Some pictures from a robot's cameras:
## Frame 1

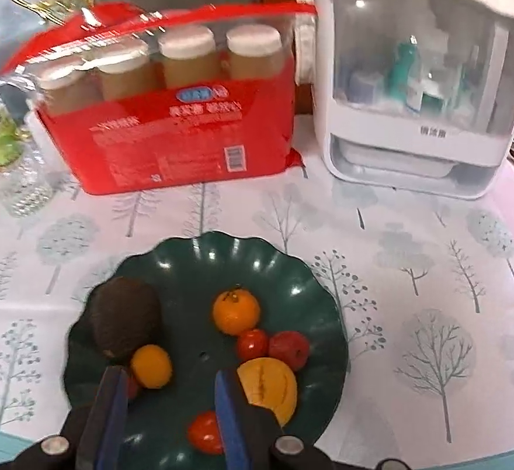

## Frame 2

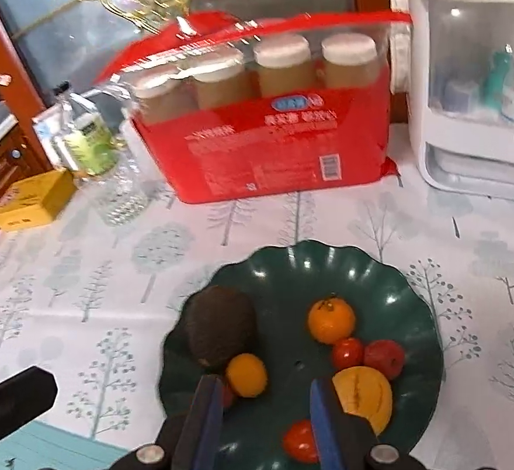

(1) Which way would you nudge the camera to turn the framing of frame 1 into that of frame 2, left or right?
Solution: left
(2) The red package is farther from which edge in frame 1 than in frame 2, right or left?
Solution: right
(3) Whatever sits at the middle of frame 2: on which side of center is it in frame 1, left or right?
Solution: left
